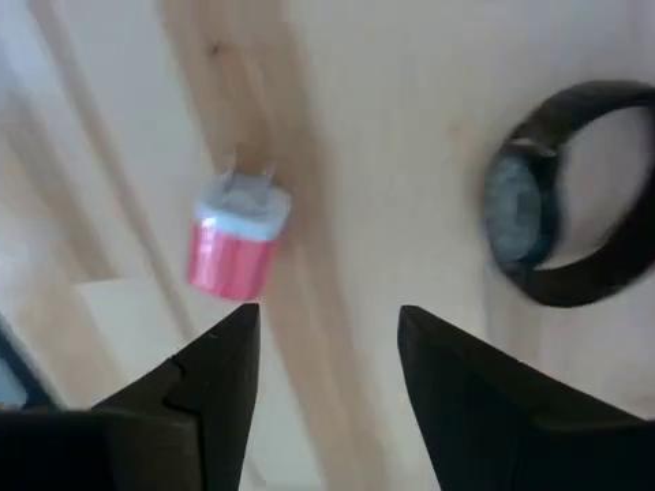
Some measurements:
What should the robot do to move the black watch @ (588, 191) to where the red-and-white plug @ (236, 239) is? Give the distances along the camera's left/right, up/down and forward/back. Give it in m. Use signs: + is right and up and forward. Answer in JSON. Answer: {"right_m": -0.114, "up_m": -0.016, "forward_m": -0.001}
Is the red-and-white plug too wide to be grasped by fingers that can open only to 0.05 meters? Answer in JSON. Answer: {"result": false}
